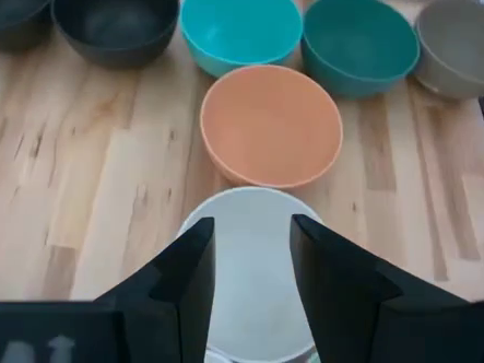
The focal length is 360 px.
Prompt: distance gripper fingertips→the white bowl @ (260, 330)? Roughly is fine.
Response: Approximately 0.28 m.

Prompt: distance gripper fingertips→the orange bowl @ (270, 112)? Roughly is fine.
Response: Approximately 0.34 m.

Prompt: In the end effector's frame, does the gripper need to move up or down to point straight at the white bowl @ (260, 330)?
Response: Down.

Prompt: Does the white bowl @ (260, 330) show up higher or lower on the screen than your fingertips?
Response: Lower.

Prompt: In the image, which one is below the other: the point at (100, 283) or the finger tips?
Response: The point at (100, 283).

